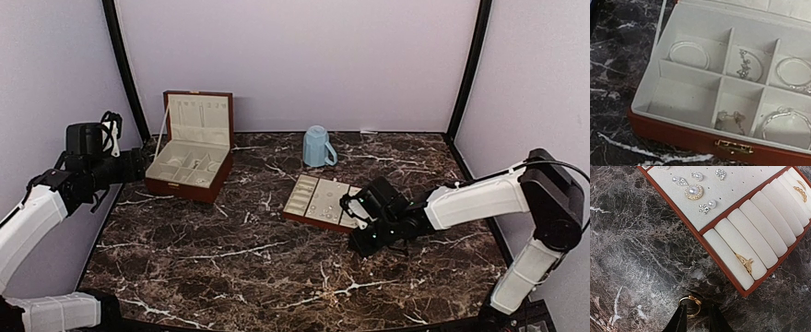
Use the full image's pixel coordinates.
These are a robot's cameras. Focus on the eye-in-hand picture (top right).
Operator: Report the depth value at the open wooden box at (733, 147). Use centimetres.
Robot: 29.1
Operator: Who's farther from the camera here, the surface at (593, 42) or the surface at (598, 147)?
Robot: surface at (593, 42)
Operator: The surface at (642, 70) — depth, in centimetres?
Robot: 39.3
